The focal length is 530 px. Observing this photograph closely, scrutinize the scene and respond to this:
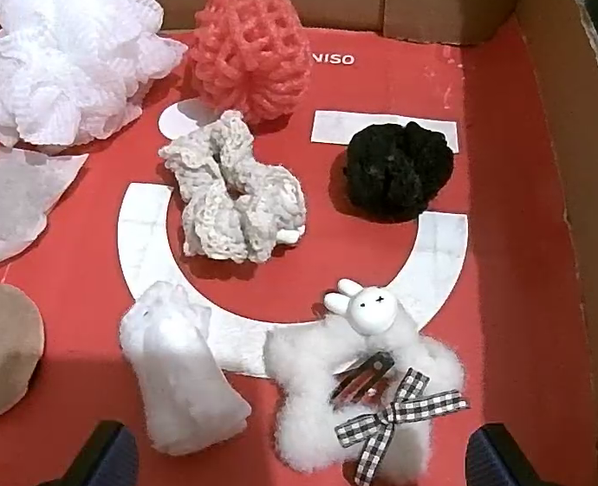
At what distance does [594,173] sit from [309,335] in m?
0.10

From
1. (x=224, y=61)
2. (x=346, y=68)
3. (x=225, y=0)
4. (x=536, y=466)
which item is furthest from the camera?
(x=346, y=68)

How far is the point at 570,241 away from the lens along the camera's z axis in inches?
6.30

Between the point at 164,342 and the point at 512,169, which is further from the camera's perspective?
the point at 512,169

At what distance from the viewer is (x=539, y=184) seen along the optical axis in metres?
0.19

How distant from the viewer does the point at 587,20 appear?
157mm

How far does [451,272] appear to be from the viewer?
191 mm

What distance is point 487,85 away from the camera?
0.803 ft

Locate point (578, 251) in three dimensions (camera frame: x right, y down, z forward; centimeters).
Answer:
(8.9, 0.1, 15.4)

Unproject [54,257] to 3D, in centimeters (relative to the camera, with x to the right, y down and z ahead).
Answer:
(-9.8, 0.4, 20.0)

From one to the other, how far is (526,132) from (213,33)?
0.13 m

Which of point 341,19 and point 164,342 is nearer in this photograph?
point 164,342

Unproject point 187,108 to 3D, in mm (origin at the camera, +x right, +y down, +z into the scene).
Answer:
(-53, -65, 247)

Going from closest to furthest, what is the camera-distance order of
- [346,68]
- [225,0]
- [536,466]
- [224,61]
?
[536,466], [224,61], [225,0], [346,68]

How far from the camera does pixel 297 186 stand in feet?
0.57

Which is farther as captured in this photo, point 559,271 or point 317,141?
point 317,141

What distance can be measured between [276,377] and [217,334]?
28 mm

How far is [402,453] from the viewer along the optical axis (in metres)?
0.14

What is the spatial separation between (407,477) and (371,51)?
211 mm

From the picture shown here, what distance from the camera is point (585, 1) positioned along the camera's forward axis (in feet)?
3.23

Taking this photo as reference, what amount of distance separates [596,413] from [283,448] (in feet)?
0.30

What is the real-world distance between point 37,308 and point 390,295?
0.12m

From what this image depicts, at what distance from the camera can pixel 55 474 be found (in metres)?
0.15
